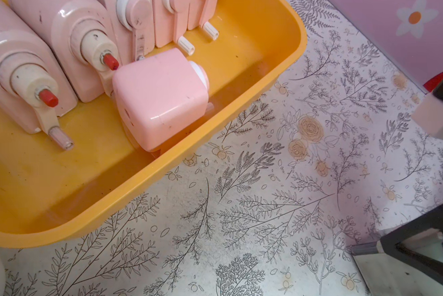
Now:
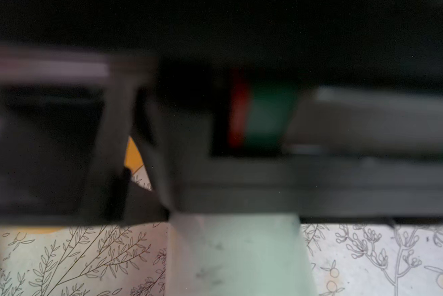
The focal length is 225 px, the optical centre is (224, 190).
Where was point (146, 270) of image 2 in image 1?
[156, 272]
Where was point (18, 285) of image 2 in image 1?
[31, 285]
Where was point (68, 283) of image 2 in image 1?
[84, 283]
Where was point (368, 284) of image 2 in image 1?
[305, 281]
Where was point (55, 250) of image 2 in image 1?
[67, 253]
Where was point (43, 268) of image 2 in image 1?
[56, 269]
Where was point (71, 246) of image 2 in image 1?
[83, 250]
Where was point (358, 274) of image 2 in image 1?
[300, 275]
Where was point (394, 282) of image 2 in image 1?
[319, 280]
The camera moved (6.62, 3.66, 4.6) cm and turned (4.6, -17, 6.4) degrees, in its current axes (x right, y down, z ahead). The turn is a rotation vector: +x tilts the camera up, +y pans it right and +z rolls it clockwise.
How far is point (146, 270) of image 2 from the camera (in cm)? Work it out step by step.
Match in image 1: (156, 272)
Lens distortion: small, but non-square pixels can throw off triangulation
Depth by eye ≈ 16.5 cm
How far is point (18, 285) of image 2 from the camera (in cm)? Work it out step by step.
Match in image 1: (31, 285)
Lens distortion: small, but non-square pixels can throw off triangulation
Depth by eye ≈ 17.0 cm
